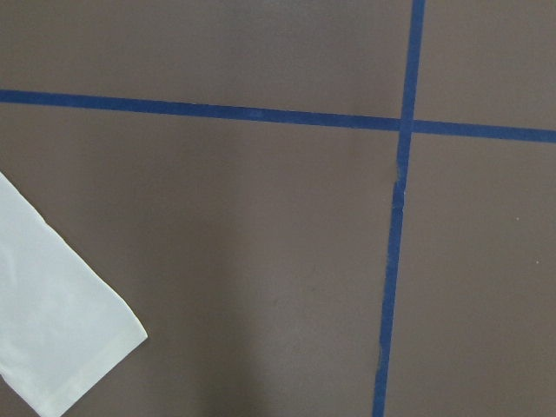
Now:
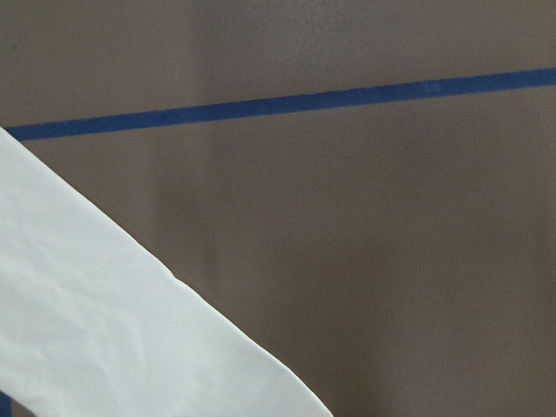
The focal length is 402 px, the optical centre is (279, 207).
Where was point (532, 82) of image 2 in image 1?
[325, 122]
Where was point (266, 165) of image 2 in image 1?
[127, 149]
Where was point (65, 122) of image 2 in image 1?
out of view
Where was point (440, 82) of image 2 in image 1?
[262, 111]
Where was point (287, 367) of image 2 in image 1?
[122, 299]
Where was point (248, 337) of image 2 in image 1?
[97, 274]
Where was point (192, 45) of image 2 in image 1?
[82, 46]
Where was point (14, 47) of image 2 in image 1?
out of view
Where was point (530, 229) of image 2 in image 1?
[306, 225]
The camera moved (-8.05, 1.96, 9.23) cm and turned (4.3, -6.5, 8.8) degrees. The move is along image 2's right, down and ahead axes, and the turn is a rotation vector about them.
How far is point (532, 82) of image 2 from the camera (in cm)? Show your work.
In image 1: (325, 122)
Lens distortion: small
Without the rotation = (325, 122) rotated by (-4.3, 6.5, -8.8) degrees = (359, 142)
Shift in x = 359 − 532 = -173 px
Pixels from centre = 359 − 279 = 80 px
Depth = (focal length × move right − pixels from centre × move ahead) ÷ shift = (402 × (-8.05) − 80 × 9.23) ÷ (-173) = (-3236.1 − 738.4) ÷ (-173) = -3974.5 ÷ (-173) = 23.0 cm
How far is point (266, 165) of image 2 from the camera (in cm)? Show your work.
In image 1: (127, 149)
Lens distortion: small
Without the rotation = (127, 149) rotated by (-4.3, 6.5, -8.8) degrees = (173, 200)
Shift in x = 173 − 266 = -93 px
Pixels from centre = 173 − 279 = -106 px
Depth = (focal length × move right − pixels from centre × move ahead) ÷ shift = (402 × (-8.05) − (-106) × 9.23) ÷ (-93) = (-3236.1 − (-978.38)) ÷ (-93) = -2257.72 ÷ (-93) = 24.3 cm
